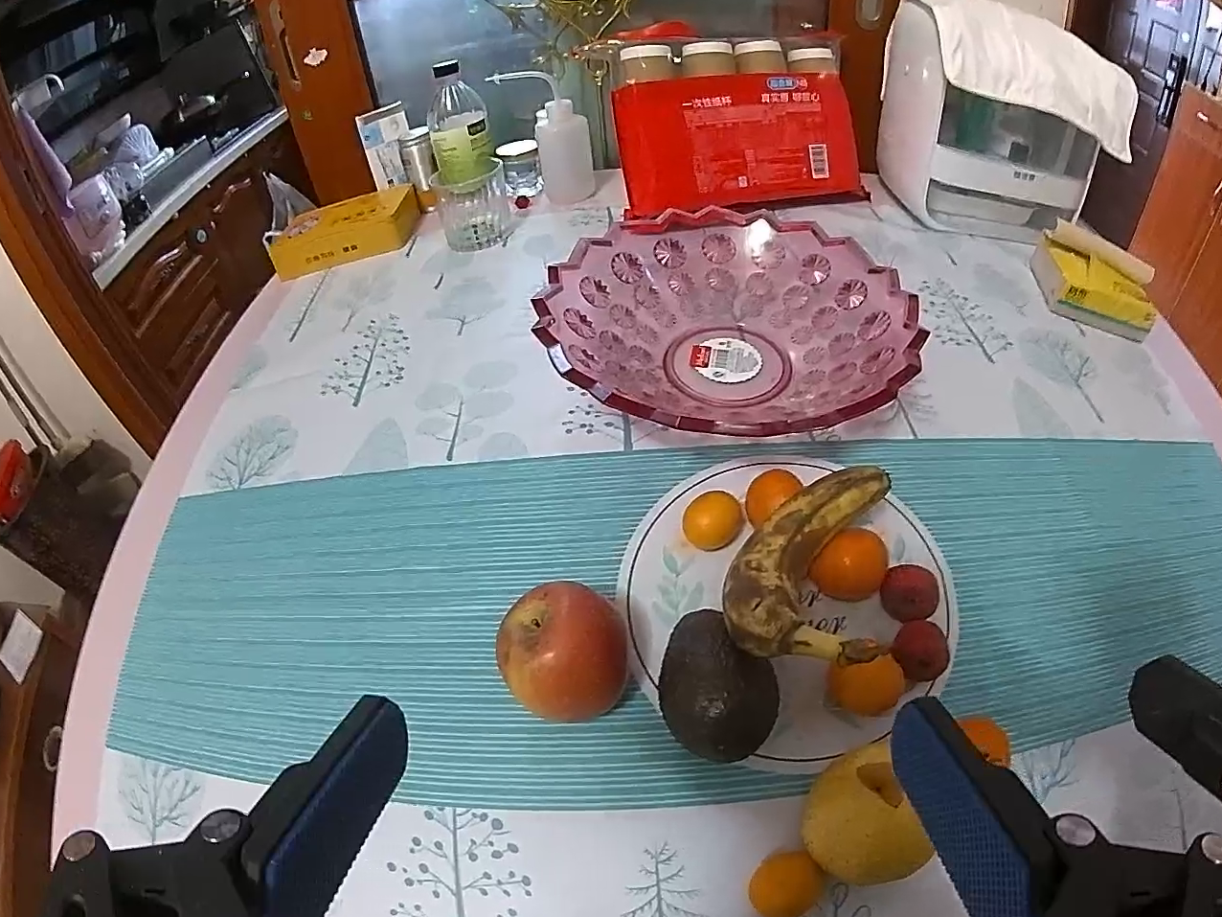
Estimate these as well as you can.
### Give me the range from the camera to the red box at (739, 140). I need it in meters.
roughly 0.511 meters

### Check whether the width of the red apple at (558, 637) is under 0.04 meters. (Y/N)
N

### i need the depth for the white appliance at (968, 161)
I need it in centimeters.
roughly 46.8 centimeters

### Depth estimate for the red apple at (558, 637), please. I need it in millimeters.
roughly 266 millimeters

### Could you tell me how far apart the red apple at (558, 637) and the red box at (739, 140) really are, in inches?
roughly 21.3 inches

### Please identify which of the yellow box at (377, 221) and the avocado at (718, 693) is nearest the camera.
the avocado

